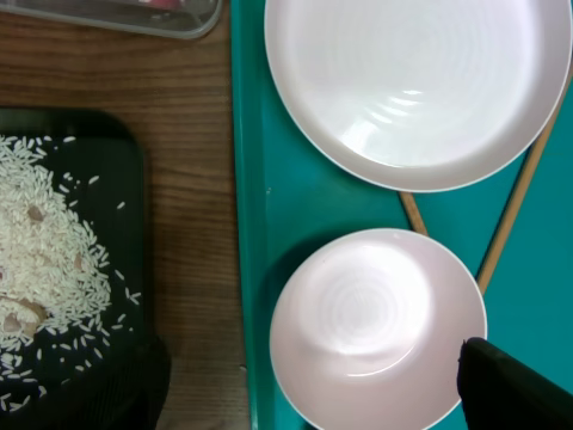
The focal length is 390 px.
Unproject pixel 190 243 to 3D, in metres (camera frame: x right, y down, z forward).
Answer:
(-0.059, 0.018, 0.246)

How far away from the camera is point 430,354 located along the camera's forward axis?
241mm

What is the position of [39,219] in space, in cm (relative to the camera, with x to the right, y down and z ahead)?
(-14.3, 0.3, 23.6)

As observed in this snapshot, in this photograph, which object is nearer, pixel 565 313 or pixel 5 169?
pixel 5 169

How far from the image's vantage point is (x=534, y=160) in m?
0.25

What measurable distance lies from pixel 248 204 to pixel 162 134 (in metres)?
0.07

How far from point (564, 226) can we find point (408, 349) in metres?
0.14

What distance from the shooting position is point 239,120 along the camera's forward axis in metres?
0.23

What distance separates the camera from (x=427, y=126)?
0.24 m

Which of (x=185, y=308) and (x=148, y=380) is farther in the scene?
(x=185, y=308)

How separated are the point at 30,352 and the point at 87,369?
3.4cm

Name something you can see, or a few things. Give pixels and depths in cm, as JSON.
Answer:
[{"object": "plate", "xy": [417, 84], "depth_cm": 23.9}, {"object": "bowl", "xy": [375, 323], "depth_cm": 24.6}]

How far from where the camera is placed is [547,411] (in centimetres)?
5.8

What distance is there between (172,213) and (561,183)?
0.26 meters

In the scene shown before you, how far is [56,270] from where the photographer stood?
239 millimetres

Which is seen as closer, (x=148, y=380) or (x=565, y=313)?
(x=148, y=380)

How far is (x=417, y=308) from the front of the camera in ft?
0.80

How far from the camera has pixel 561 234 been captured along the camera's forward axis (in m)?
0.26
